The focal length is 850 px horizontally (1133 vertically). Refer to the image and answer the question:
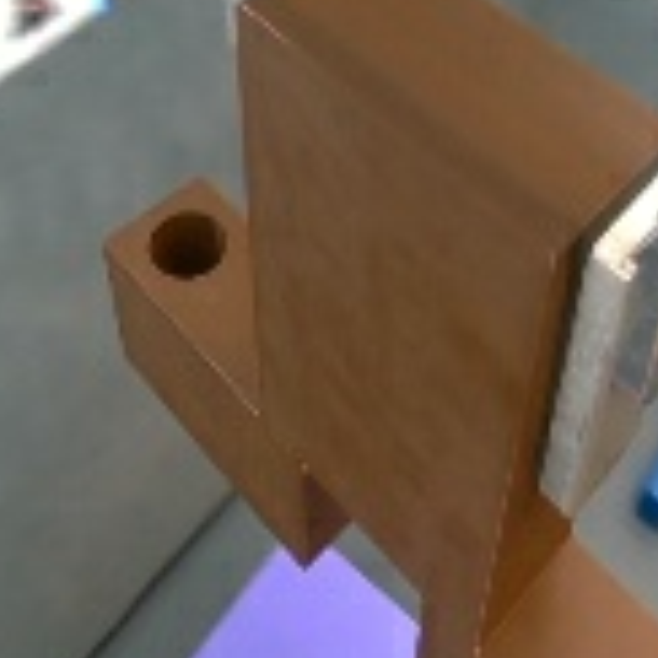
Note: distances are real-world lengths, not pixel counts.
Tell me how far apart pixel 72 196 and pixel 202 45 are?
0.108 meters

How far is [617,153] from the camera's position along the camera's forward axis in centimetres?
12.0

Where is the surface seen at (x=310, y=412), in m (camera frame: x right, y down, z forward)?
(-0.004, 0.013, 0.171)

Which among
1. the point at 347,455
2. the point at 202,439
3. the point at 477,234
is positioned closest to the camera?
the point at 477,234

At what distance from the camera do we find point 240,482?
21.6 centimetres

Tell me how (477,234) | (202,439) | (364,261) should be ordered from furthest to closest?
(202,439) → (364,261) → (477,234)

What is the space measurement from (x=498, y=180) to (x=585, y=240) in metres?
0.013

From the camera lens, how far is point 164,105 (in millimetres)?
499

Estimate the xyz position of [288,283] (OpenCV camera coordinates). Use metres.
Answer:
(-0.007, -0.006, 0.159)

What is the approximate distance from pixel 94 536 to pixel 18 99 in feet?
0.568

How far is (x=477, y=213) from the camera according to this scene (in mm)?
116

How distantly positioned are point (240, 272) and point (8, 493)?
26.1 cm

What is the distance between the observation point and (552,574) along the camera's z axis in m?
0.169

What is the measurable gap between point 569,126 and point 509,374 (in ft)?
0.092

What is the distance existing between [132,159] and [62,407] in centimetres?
11.1

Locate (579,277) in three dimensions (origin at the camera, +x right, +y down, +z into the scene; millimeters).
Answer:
(34, -5, 115)

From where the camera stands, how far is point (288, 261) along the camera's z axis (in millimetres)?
157

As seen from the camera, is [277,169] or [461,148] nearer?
[461,148]

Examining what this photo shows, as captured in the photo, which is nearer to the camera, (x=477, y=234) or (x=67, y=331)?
(x=477, y=234)

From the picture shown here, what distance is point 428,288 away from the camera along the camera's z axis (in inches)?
5.07

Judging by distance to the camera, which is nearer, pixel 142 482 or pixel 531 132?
pixel 531 132

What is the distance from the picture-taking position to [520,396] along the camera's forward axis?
12.1 centimetres

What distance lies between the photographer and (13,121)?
1.483ft
